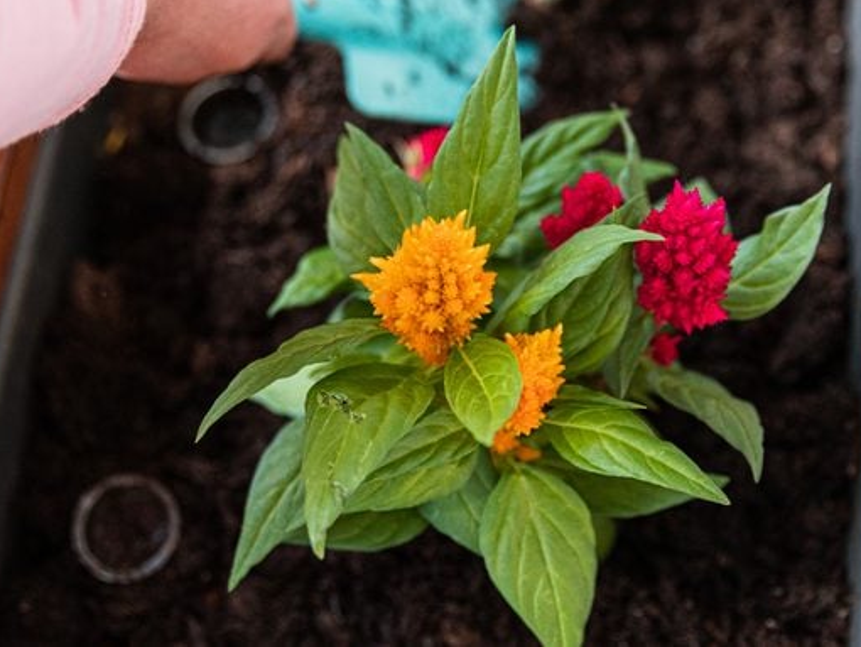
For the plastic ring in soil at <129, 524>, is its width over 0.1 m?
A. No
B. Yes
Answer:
A.
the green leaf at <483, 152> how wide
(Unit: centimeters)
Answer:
2.8 cm
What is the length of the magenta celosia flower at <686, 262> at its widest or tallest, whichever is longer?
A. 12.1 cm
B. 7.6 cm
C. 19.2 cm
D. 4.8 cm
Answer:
D.
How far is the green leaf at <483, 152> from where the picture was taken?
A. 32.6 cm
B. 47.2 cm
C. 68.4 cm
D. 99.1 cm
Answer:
C.
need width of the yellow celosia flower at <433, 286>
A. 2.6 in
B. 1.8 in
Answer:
B.
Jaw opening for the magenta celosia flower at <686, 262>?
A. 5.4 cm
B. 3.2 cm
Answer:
B.
